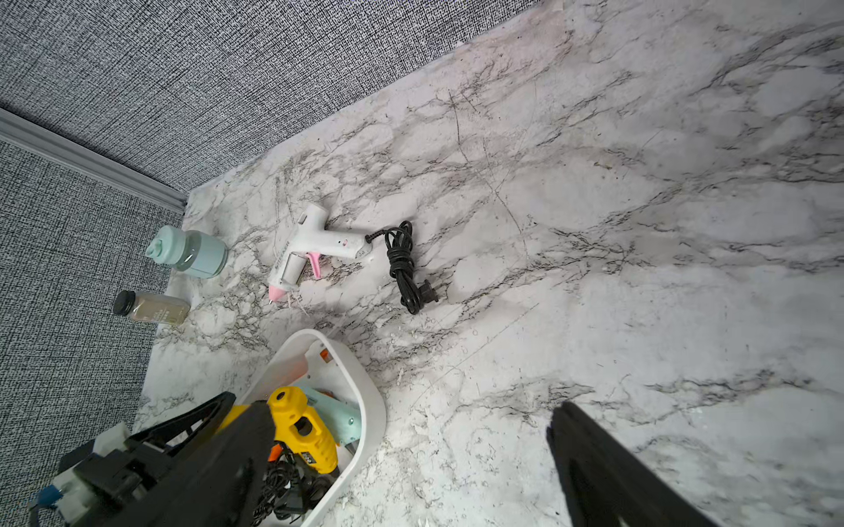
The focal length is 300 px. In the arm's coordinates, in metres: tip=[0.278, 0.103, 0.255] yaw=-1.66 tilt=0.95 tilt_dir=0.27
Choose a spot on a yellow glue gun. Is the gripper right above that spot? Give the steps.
Yellow glue gun: pixel (319, 444)
Where the gripper would land: (520, 402)
Gap right in the image ~ -0.183 m
Gap up in the image ~ -0.037 m
Image right, in the arm's axes = (cos(yaw), sin(yaw)) = (cos(-1.66), sin(-1.66)) = (-0.089, -0.996)
Image up, in the arm's axes = (-sin(yaw), cos(yaw)) = (0.996, -0.089)
Move = gap right * image right + gap up * image up = -0.183 * (-0.089, -0.996) + (-0.037) * (0.996, -0.089) = (-0.021, 0.186) m
Target = tip + move = (0.278, 0.103) + (-0.021, 0.186) = (0.257, 0.289) m
Length of the move = sqrt((-0.021)**2 + 0.186**2) = 0.187 m
Lined up (within 0.02 m)? 0.187 >= 0.02, so no
